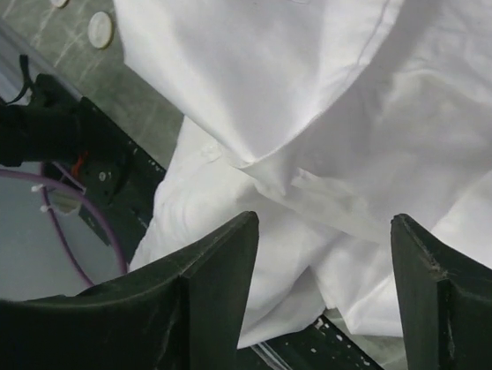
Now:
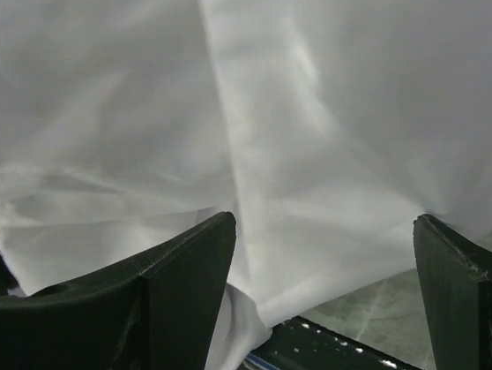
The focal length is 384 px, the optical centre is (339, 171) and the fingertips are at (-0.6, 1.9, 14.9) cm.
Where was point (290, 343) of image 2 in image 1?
[311, 344]
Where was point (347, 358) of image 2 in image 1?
out of view
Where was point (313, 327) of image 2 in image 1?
[344, 340]
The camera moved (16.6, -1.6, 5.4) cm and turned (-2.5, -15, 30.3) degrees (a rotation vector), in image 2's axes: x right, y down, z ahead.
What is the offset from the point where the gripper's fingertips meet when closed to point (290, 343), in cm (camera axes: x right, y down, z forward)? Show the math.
Match in image 1: (311, 344)
Lens distortion: small
With the camera's turn undone = (311, 344) rotated by (2.5, 15, -30.3) degrees = (498, 296)
Disparity in x = 498 − 290 = 208 px
Pixels from centre = 498 − 339 = 159 px
Depth = (focal length × move right − pixels from centre × move ahead) / disparity = (384 × 16.6 − 159 × 5.4) / 208 = (6374.4 − 858.6) / 208 = 5515.8 / 208 = 26.5 cm
Right of the camera = (x − centre x) × depth / focal length = (290 − 339) × 26.5 / 384 = -3.4 cm
Down from the camera = (y − centre y) × depth / focal length = (343 − 171) × 26.5 / 384 = 11.9 cm
From the fingertips = (right, down, depth) − fingertips = (-3.4, 11.9, 26.5) − (-0.6, 1.9, 14.9) = (-2.8, 10.0, 11.6) cm
Between the fingers? no
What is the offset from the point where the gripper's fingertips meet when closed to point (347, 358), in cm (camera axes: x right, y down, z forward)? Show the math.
Match in image 1: out of view, so can't triangulate
Estimated depth ≈ 23.5 cm
Right of the camera = (x − centre x) × depth / focal length = (347 − 339) × 23.5 / 384 = 0.5 cm
Down from the camera = (y − centre y) × depth / focal length = (358 − 171) × 23.5 / 384 = 11.4 cm
From the fingertips = (right, down, depth) − fingertips = (0.5, 11.4, 23.5) − (-0.6, 1.9, 14.9) = (1.1, 9.5, 8.6) cm
Between the fingers? no
